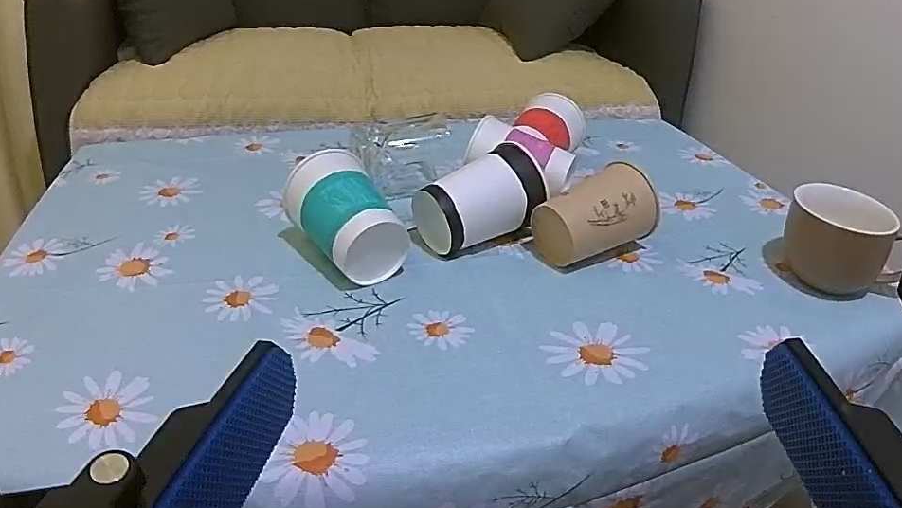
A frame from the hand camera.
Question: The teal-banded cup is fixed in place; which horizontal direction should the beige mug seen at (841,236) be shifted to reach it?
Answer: left

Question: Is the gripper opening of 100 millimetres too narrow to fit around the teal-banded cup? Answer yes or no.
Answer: no

